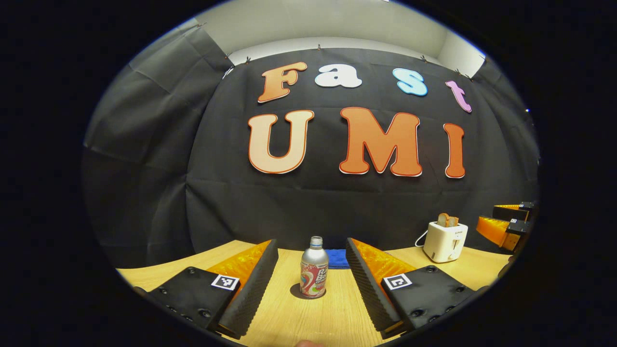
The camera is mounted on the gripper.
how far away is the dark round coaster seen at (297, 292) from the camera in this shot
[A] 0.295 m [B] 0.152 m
[A]

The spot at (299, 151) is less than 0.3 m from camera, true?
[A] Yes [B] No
[B]

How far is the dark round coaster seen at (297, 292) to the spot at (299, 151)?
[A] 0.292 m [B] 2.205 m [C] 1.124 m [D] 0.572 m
[D]

